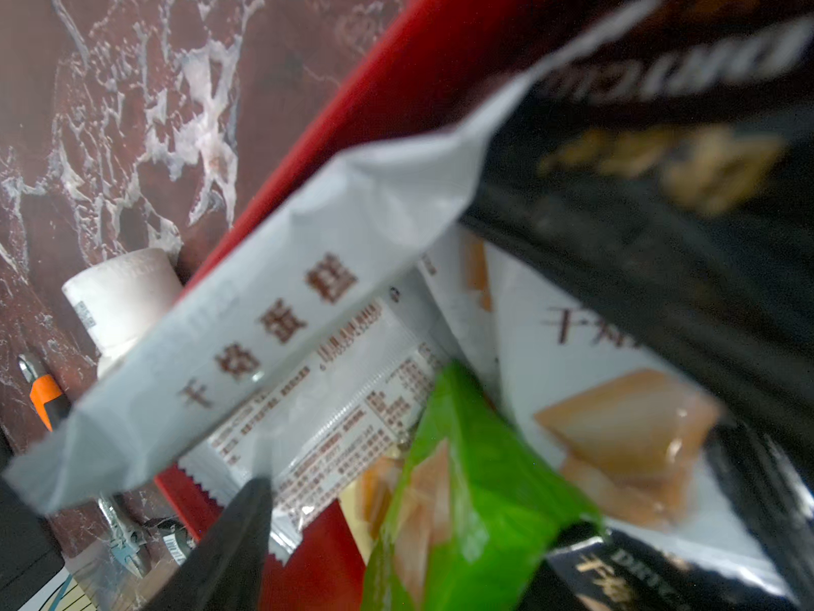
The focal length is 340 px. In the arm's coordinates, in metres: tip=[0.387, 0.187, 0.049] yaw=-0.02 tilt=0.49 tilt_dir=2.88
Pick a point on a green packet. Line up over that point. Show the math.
Green packet: at (474, 503)
Spot straight below the gripper: (382, 462)
Error right in the picture: about 0.030 m
Error up in the picture: about 0.034 m (measured parallel to the ground, though from here the point appears below the landing spot)
Picture right, in the arm's axes = (cos(yaw), sin(yaw)) = (cos(-0.02), sin(-0.02)) = (1.000, -0.020)
Picture up, in the arm's axes = (-sin(yaw), cos(yaw)) = (0.020, 1.000)
Move = error right * picture right + error up * picture up = 0.030 * (1.000, -0.020) + 0.034 * (0.020, 1.000) = (0.031, 0.033) m
Target = tip + move = (0.387, 0.187) + (0.031, 0.033) = (0.418, 0.220) m
Distance to move = sqrt(0.031^2 + 0.033^2) = 0.045 m
Lined up already (within 0.02 m)? 0.045 >= 0.02, so no
